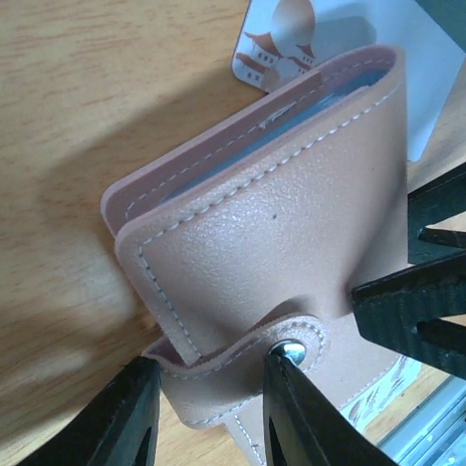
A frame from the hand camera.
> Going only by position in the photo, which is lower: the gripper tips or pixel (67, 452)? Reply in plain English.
In the photo, pixel (67, 452) appears lower than the gripper tips.
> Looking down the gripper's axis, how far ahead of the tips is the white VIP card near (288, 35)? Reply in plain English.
The white VIP card near (288, 35) is 23 millimetres ahead.
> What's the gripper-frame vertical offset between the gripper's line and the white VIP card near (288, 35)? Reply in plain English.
Approximately 75 millimetres up.
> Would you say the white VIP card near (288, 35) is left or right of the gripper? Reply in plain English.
Confirmed: right.
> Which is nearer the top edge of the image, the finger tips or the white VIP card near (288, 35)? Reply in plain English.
The white VIP card near (288, 35) is nearer the top of the image than the finger tips.
